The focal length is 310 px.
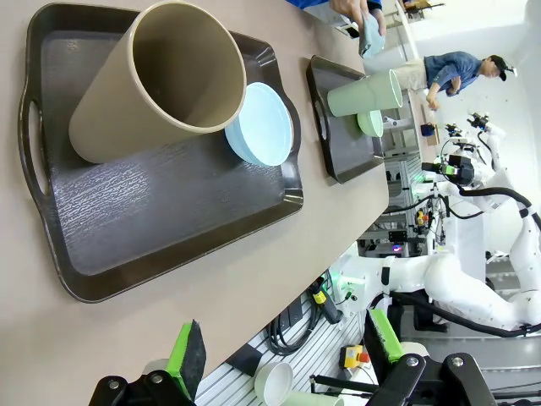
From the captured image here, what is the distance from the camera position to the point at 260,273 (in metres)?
0.451

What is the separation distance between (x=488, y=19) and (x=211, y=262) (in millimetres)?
4050

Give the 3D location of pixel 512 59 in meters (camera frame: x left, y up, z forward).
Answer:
(-3.042, 1.861, 2.608)

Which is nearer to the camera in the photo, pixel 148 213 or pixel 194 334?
pixel 194 334

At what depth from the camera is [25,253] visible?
0.655 ft

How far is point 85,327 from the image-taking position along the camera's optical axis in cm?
23.8

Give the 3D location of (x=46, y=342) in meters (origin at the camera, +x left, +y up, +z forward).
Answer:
(0.199, -0.119, 0.203)

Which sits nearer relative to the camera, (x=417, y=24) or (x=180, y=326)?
(x=180, y=326)

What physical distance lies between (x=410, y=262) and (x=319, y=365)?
1.397 feet

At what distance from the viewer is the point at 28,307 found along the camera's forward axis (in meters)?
0.195

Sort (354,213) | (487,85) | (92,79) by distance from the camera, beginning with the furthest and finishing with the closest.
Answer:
(487,85), (354,213), (92,79)

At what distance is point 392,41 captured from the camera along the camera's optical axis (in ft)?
10.457

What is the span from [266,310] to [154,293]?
0.665 ft

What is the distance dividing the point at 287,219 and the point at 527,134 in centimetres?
430.3

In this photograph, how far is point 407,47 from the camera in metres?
3.058

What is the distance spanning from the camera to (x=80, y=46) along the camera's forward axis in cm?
23.8

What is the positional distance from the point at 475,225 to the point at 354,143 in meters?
2.030

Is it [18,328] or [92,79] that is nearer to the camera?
[18,328]

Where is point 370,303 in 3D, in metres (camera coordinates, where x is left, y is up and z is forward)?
(-0.345, -0.323, 0.973)

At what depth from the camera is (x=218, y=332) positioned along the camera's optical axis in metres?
0.374

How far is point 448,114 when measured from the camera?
381.2cm

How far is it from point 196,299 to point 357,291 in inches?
27.95

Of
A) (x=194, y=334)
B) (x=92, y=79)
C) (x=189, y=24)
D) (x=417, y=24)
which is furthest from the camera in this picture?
(x=417, y=24)
